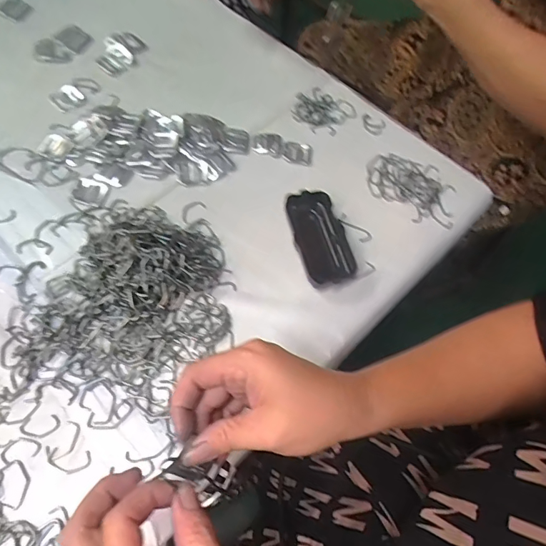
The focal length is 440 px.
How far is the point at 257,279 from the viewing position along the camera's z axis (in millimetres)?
456

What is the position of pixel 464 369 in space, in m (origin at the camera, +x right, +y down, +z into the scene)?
(0.132, 0.066, 0.302)

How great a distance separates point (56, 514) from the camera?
1.129ft

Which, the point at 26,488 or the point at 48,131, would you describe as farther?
the point at 48,131

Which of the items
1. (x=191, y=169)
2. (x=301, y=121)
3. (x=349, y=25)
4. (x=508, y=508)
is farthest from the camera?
(x=349, y=25)

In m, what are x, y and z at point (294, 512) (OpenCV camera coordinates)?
(0.021, 0.243, 0.443)

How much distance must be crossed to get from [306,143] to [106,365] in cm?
34.7

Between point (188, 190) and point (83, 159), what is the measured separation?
0.129m

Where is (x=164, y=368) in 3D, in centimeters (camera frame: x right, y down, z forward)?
(-10.0, 8.8, 40.2)

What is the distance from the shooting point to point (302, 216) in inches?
19.31

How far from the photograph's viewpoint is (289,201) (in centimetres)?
47.9

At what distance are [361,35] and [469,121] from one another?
32.2 centimetres

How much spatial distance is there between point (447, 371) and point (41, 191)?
1.465 ft

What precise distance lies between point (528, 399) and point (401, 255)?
20.8 centimetres

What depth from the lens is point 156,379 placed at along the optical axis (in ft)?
1.299

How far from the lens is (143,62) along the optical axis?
602 mm

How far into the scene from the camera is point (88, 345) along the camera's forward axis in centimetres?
40.5

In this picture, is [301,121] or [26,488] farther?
[301,121]

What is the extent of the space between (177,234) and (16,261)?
0.544 ft

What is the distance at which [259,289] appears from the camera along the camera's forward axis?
44.9 centimetres

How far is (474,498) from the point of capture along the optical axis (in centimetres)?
24.8

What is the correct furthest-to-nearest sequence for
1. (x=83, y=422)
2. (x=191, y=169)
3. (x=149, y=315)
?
(x=191, y=169) > (x=149, y=315) > (x=83, y=422)
